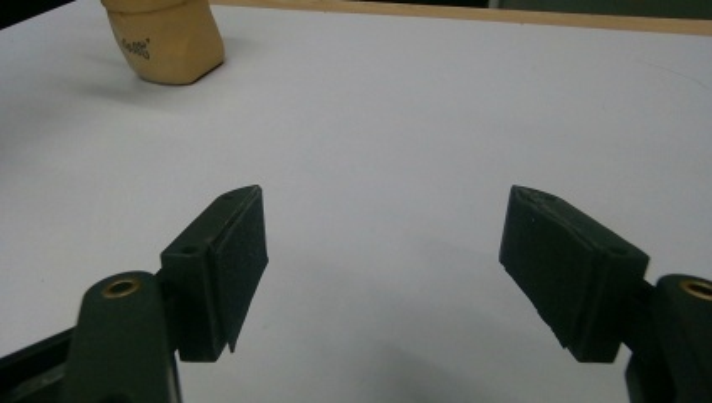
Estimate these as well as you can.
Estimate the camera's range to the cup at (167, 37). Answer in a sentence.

It's 27.2 centimeters away.

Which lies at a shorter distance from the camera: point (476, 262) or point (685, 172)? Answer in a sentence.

That would be point (476, 262).

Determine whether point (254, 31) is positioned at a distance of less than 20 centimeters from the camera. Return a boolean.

False

